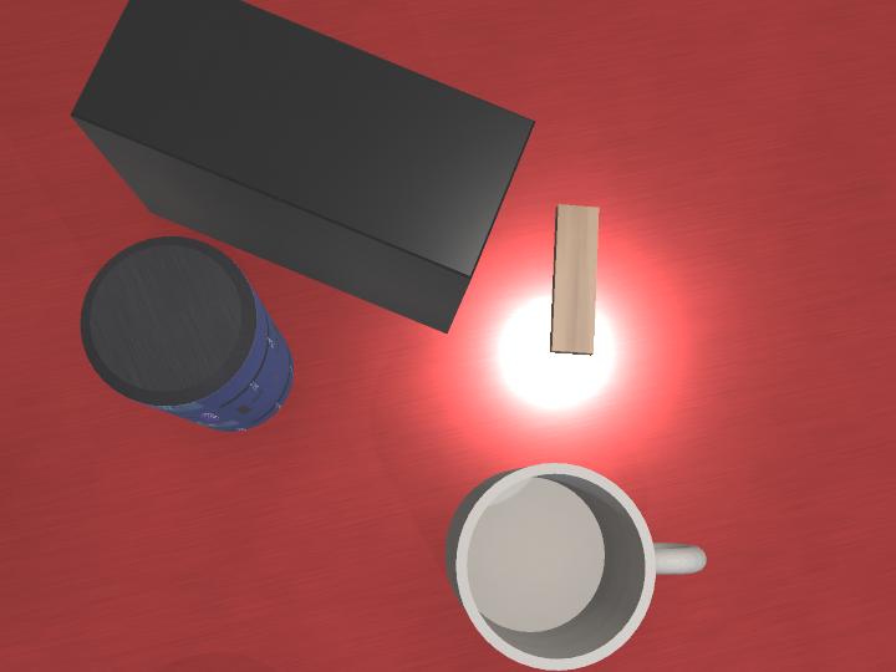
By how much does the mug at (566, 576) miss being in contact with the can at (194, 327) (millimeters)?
About 88 millimeters
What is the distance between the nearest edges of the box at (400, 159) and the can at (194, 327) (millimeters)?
About 26 millimeters
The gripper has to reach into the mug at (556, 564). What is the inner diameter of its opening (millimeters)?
About 67 millimeters
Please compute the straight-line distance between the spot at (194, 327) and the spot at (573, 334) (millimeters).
About 192 millimeters
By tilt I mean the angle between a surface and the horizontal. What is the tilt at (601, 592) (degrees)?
About 88°
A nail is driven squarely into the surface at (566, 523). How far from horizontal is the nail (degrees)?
About 90°
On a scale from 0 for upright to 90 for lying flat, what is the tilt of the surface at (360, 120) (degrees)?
About 90°
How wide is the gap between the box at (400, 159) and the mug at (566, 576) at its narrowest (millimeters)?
About 66 millimeters
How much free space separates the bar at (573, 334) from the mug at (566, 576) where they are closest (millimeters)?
About 53 millimeters
